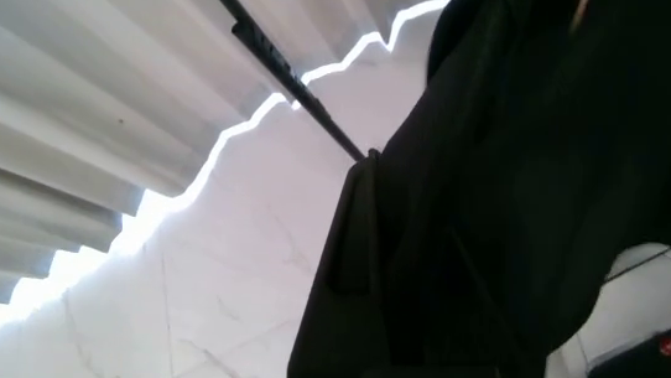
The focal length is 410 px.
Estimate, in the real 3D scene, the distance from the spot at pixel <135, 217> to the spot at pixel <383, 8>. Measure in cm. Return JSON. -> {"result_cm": 116.9}
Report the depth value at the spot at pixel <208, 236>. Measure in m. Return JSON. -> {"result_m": 1.415}
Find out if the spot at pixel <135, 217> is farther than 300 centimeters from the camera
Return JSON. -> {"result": false}
